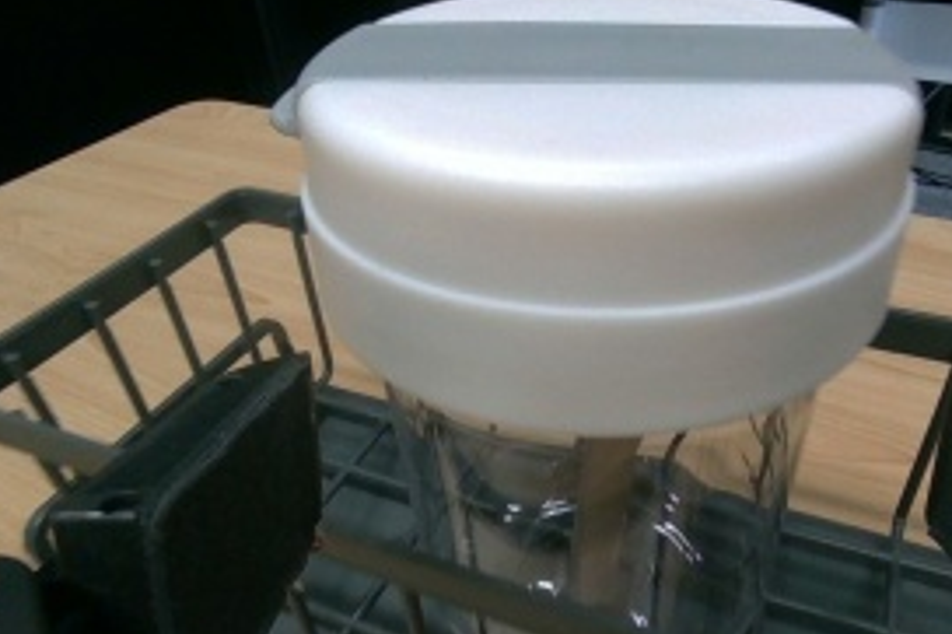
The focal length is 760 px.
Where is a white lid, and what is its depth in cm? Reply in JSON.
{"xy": [603, 246], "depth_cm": 7.4}
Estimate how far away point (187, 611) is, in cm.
6.4
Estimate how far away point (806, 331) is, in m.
0.085
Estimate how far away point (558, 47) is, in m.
0.102
